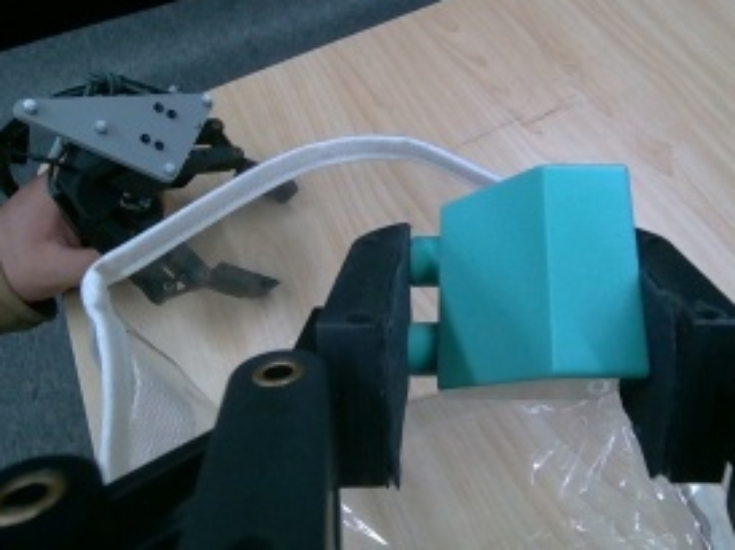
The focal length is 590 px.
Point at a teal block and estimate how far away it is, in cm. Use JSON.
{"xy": [527, 261], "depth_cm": 8.8}
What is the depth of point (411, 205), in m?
0.415
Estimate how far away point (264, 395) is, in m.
0.064
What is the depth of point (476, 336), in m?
0.092
